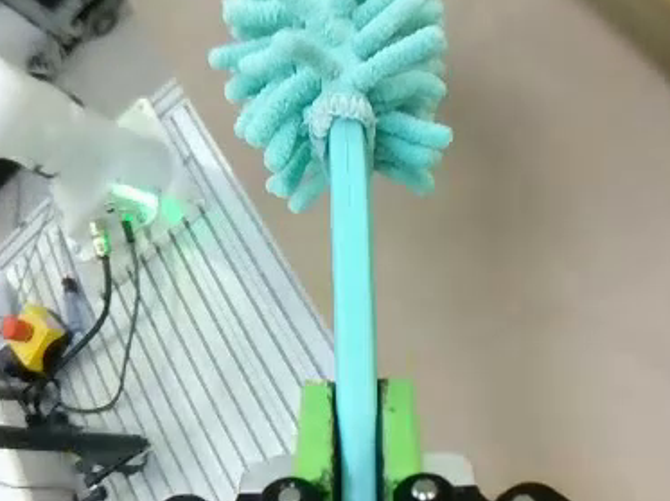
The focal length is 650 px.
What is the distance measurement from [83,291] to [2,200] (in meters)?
1.289

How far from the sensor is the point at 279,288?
33.15 inches

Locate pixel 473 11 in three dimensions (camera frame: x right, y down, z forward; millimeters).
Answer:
(149, -252, 654)

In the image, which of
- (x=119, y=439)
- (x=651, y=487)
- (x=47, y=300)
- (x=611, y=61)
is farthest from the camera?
(x=47, y=300)

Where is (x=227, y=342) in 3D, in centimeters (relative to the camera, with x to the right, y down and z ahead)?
(-14.1, 12.1, 84.7)

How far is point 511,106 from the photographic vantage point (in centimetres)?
61.0

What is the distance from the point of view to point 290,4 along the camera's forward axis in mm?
160

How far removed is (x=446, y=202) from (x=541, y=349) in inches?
6.65

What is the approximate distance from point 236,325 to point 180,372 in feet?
0.359

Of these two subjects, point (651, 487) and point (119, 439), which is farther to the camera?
point (119, 439)

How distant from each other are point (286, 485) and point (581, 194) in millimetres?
513

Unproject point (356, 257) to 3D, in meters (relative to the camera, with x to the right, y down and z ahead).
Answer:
(0.005, 0.002, 0.148)

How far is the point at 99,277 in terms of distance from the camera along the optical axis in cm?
99.7

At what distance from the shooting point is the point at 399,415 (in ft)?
0.424

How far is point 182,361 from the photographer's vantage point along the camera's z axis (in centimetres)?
87.5

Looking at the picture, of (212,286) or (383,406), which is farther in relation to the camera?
(212,286)

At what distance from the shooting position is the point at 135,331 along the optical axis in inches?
36.53

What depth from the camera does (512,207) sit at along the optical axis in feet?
1.925

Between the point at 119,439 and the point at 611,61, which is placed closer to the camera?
the point at 611,61

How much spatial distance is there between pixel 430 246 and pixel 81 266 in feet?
2.120

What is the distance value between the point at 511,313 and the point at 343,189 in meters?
0.445

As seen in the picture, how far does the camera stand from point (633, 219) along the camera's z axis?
52.7 cm

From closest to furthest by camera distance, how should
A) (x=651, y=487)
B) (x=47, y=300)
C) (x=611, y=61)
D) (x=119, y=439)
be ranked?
(x=651, y=487) → (x=611, y=61) → (x=119, y=439) → (x=47, y=300)
